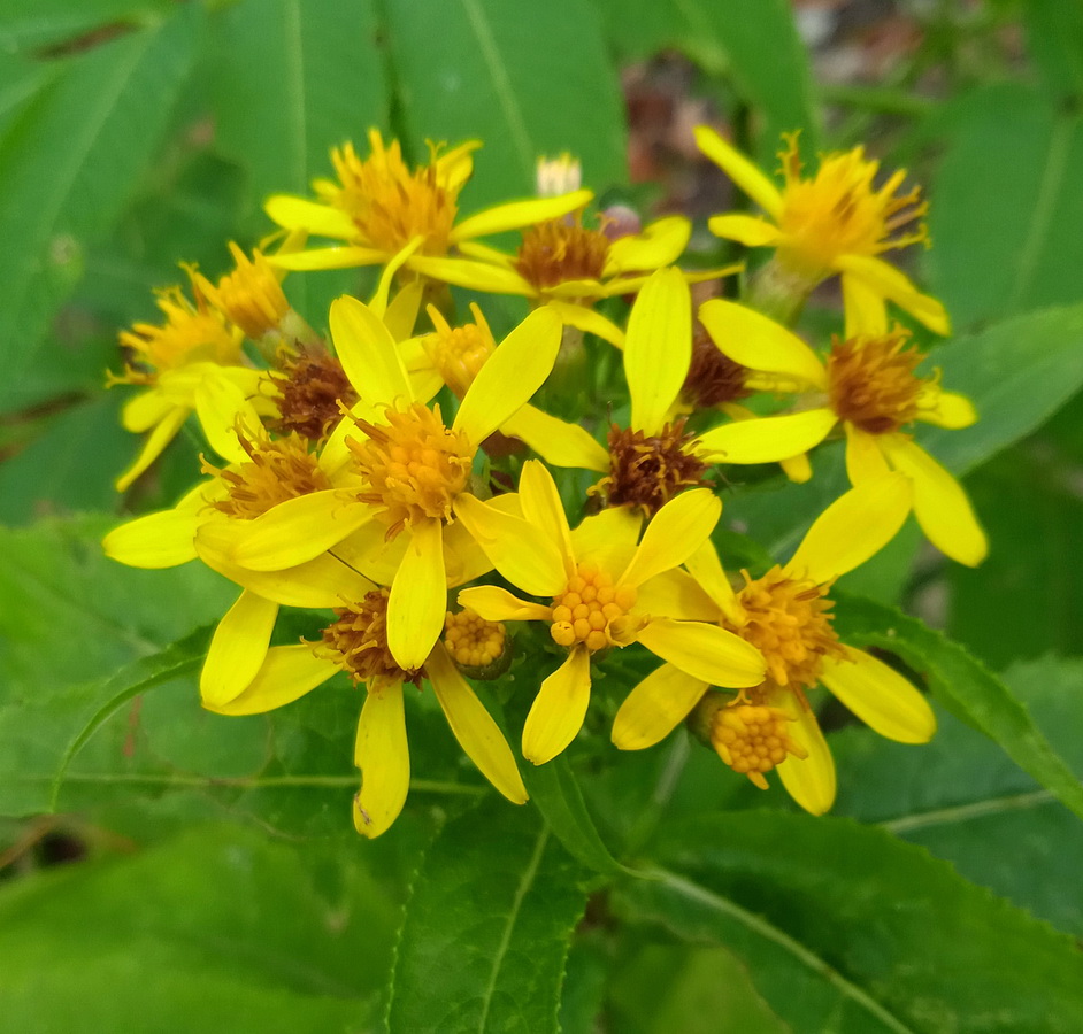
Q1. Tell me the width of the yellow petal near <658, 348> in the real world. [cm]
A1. 0.6 cm

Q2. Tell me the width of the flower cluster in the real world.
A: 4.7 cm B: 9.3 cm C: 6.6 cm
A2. C

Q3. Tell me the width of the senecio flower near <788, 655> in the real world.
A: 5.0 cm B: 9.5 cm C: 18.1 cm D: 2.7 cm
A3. D

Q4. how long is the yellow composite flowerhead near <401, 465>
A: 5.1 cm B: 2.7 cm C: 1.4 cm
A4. B

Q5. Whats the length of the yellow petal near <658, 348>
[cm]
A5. 1.4 cm

